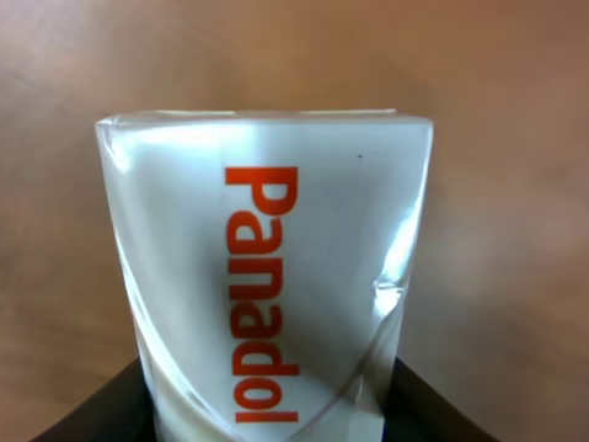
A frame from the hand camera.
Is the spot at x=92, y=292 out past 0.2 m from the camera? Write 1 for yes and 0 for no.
0

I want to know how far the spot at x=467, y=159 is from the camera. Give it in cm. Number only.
13.4

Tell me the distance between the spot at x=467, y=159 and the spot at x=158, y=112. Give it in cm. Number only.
9.9

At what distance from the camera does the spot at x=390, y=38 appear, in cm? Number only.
11.7

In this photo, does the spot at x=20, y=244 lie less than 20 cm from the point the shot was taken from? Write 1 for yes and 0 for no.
1

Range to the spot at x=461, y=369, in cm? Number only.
16.2

